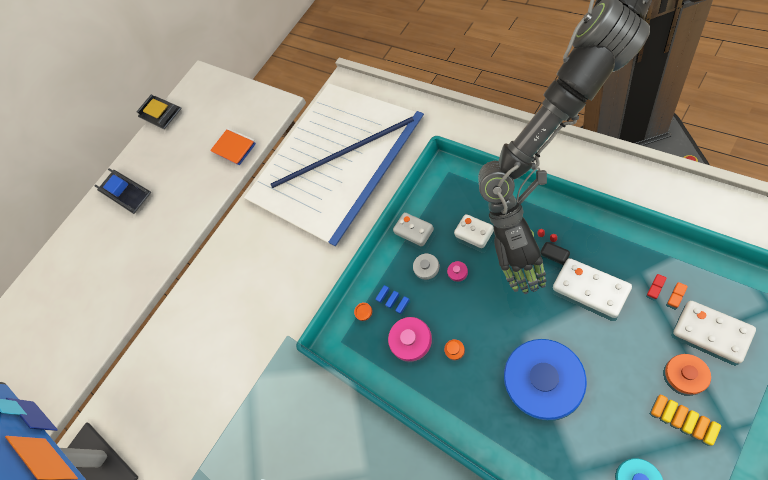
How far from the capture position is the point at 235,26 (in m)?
2.61

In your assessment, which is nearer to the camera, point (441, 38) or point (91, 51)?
point (91, 51)

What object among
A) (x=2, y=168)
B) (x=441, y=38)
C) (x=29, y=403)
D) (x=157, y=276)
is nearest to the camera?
(x=29, y=403)

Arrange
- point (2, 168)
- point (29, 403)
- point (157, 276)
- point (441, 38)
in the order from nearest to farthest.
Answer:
point (29, 403)
point (157, 276)
point (2, 168)
point (441, 38)

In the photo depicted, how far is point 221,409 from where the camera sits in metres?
1.20

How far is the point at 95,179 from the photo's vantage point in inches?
91.82

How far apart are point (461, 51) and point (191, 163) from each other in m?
1.51

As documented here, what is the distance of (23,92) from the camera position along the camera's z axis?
1957 mm

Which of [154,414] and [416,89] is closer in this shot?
[154,414]

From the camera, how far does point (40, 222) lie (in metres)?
2.21

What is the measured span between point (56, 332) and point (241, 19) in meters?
1.89

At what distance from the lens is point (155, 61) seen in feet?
7.68

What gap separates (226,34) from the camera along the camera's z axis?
259.0cm

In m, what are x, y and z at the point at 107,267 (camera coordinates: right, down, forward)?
(-0.856, 0.085, 1.508)

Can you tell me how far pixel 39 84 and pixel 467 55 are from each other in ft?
6.24

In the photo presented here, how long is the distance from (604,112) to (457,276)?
2.627 ft

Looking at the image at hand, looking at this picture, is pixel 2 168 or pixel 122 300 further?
pixel 2 168

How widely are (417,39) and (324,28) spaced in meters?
0.61

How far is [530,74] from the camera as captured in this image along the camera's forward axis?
2.28m

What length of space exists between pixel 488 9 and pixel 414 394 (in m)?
2.17

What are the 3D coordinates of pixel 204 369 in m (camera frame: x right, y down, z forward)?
(-0.467, 0.337, 1.266)

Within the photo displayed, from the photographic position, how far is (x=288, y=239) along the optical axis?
1.36 m

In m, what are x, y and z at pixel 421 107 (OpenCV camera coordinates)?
(0.110, -0.387, 1.423)
